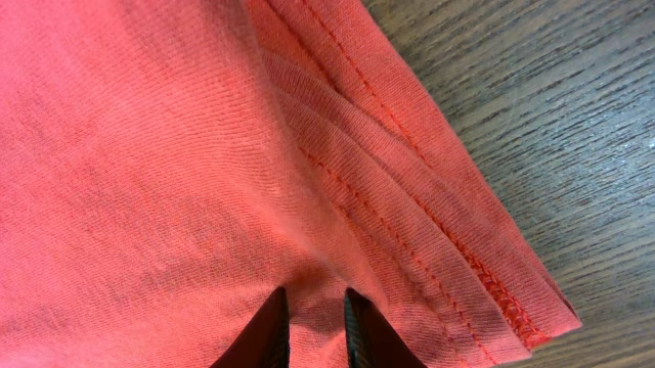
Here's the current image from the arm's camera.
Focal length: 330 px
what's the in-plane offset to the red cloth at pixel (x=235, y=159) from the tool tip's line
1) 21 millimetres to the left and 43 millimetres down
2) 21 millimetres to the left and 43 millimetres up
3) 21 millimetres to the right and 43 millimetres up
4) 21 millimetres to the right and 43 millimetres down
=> 2
